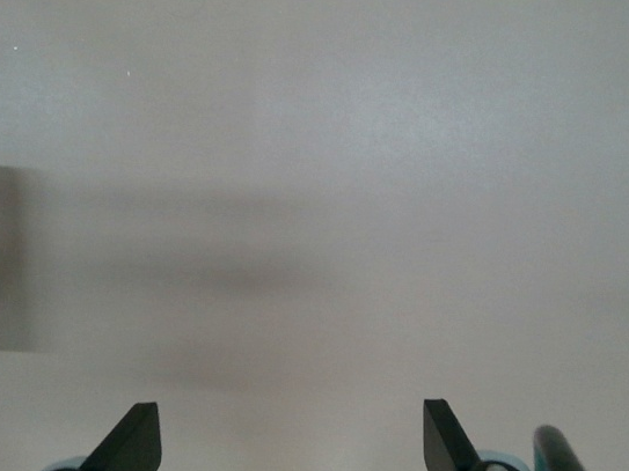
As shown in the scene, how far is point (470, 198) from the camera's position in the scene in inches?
22.13

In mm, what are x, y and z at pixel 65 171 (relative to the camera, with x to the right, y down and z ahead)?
(-316, -81, 571)

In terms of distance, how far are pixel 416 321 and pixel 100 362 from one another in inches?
17.19

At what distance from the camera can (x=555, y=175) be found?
21.79 inches

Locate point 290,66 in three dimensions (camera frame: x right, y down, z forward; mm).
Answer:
(-29, -203, 541)

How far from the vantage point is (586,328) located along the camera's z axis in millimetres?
587

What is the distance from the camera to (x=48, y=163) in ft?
1.871

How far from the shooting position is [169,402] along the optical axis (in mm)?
623

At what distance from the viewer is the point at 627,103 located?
0.536 meters

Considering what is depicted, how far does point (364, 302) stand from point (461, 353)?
0.151 m

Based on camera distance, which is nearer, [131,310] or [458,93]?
[458,93]

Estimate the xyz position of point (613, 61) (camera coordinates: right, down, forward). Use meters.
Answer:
(0.357, -0.207, 0.528)

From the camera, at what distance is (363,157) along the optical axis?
0.557 m

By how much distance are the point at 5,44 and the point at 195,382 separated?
0.486 m

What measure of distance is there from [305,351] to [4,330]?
1.356 ft

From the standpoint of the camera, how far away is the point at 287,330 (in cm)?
59.9

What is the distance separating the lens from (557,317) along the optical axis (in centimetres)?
58.5

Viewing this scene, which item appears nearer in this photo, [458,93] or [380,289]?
[458,93]

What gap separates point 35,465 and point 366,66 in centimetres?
72.3

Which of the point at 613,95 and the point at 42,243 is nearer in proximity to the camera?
the point at 613,95

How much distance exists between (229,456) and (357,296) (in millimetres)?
300
